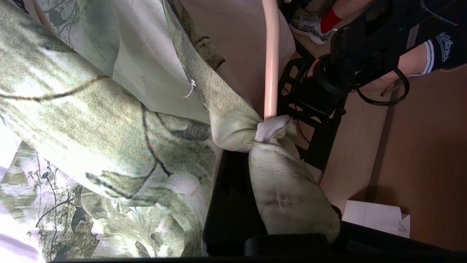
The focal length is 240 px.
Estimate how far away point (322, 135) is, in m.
0.482
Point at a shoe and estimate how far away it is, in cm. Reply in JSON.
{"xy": [304, 25], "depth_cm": 131.8}
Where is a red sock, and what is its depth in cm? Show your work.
Location: (331, 19)
Opposite edges: (321, 28), (335, 14)
Span in pixels = √((335 − 321)² + (28 − 14)²) = 20 px
Physical span ≈ 9.8 cm
Distance = focal length × physical span ÷ span in pixels = 240 × 9.8 ÷ 20 = 117.6 cm
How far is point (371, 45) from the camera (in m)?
0.332
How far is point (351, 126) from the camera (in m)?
1.384
